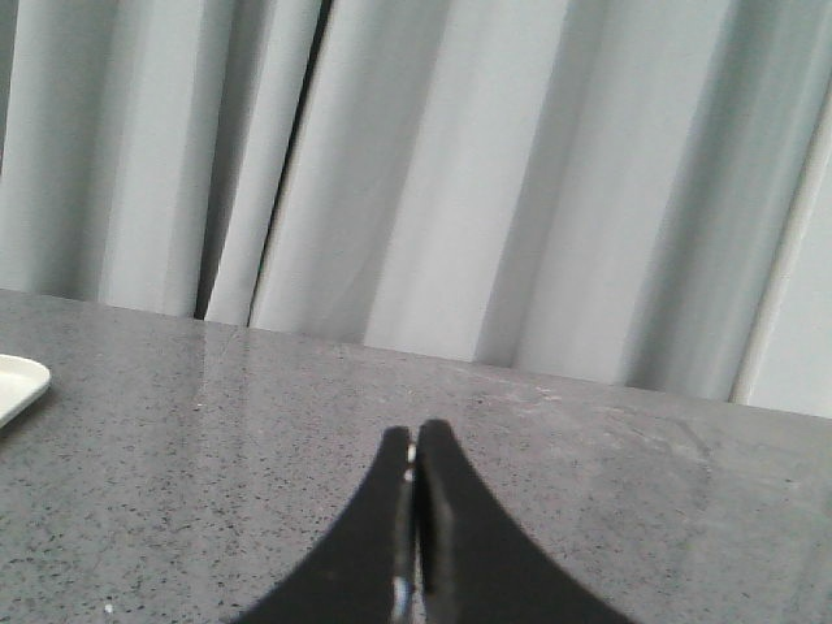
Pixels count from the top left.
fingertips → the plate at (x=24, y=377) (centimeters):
39
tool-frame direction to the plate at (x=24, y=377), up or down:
down
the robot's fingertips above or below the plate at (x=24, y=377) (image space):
below
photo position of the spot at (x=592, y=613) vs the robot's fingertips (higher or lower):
lower
